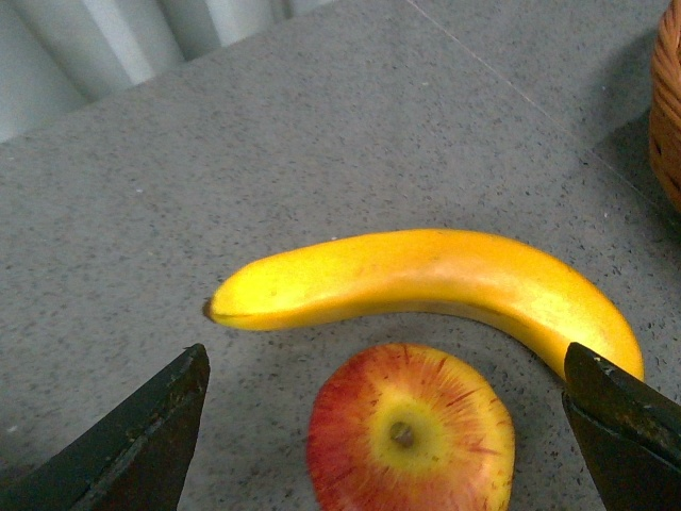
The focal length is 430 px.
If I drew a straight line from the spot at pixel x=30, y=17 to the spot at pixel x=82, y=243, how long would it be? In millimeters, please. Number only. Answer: 159
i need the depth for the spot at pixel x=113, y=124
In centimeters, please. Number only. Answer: 30.1
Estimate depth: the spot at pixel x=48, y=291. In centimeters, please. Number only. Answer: 23.4
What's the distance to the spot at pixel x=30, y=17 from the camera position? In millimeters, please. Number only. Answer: 275
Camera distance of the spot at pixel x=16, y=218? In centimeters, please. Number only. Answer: 26.3
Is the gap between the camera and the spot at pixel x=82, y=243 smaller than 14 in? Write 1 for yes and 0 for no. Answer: 1
